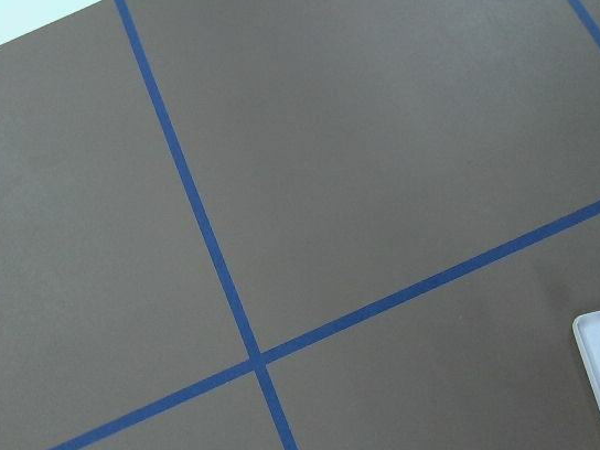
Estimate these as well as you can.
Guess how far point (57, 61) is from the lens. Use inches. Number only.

20.2

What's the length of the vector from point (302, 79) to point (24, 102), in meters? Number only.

0.274

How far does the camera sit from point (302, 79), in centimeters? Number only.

48.2

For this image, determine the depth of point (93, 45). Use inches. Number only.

20.2

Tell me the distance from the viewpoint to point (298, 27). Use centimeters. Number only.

49.6

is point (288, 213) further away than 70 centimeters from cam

nope

